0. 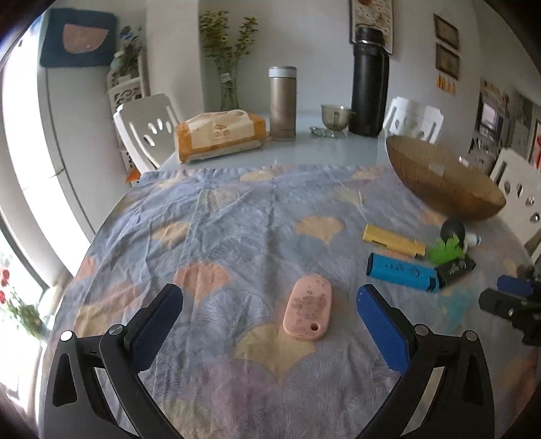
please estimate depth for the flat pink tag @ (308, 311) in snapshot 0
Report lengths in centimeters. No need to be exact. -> 15 centimetres
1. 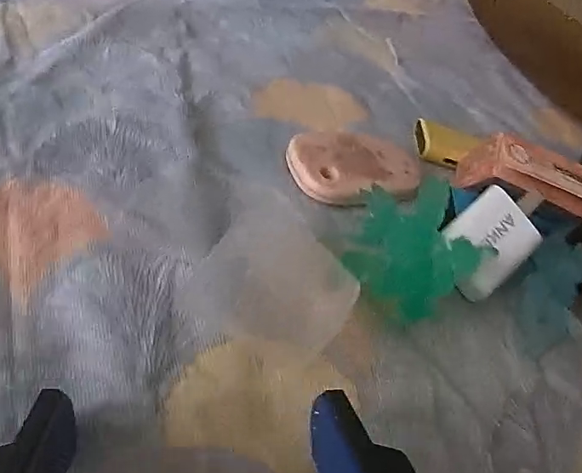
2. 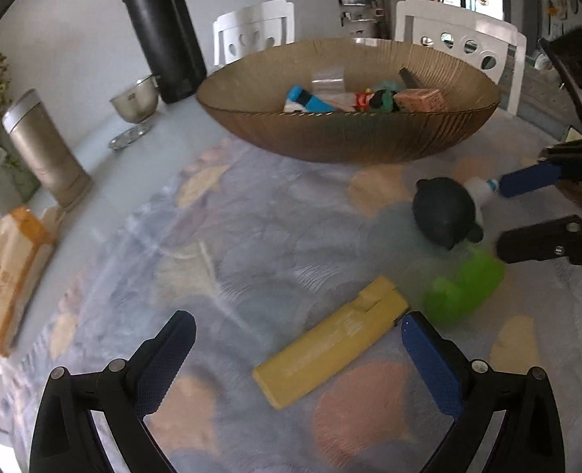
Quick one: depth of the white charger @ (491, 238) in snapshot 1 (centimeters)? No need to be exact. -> 17 centimetres
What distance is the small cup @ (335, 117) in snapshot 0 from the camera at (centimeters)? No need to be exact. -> 57 centimetres
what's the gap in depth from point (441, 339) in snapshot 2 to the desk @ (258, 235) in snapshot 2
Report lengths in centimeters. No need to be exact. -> 9 centimetres
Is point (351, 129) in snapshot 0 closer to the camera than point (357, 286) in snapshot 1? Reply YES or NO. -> NO
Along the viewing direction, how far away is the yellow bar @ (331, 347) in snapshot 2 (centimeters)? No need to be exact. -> 10 centimetres
